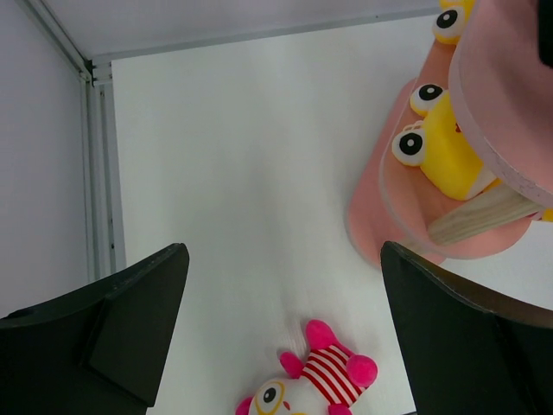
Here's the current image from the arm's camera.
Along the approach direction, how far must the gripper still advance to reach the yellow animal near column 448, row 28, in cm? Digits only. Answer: 33.9
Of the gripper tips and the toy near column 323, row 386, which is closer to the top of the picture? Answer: the gripper tips
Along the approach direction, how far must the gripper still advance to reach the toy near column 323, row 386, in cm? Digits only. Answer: 1.9
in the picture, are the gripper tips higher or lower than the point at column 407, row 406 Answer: higher
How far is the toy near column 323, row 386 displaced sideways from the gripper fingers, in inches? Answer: 2.1 to the right
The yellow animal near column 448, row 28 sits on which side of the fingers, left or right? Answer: right
